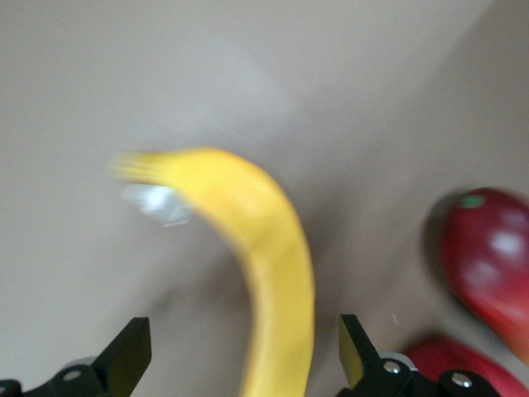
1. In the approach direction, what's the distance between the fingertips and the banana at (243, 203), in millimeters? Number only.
10
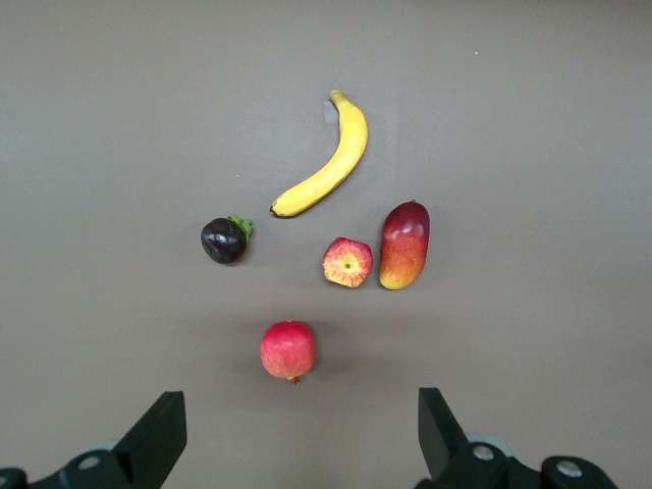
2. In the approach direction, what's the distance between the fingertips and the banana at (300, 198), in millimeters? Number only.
377
